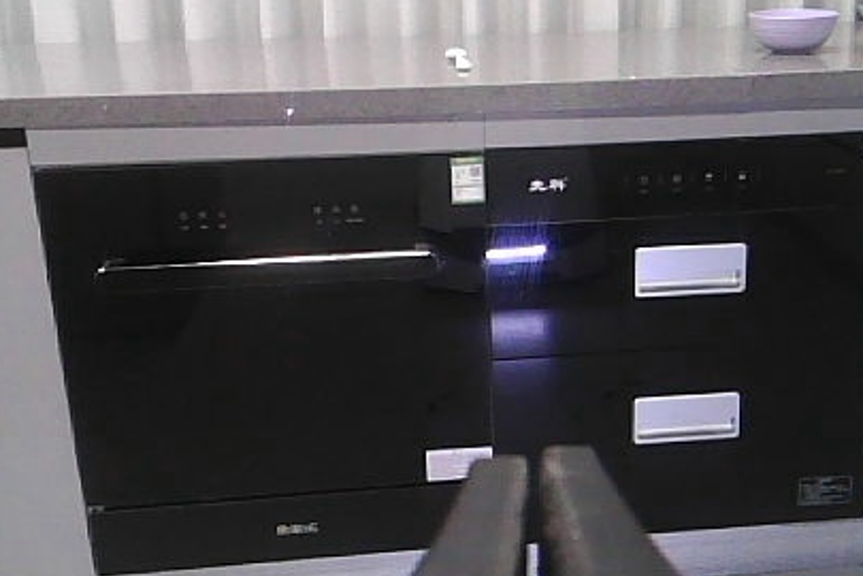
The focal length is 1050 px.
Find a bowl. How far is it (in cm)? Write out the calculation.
Pixel: (785, 28)
Opposite edges: (753, 30), (832, 30)
Apparent size = 832 - 753 = 79 px
Actual size ≈ 11.3 cm
Depth = focal length * actual size / apparent size = 1050 * 11.3 / 79 = 150.2 cm
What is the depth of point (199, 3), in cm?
193.2
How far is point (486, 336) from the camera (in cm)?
149.4
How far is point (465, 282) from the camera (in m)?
1.465
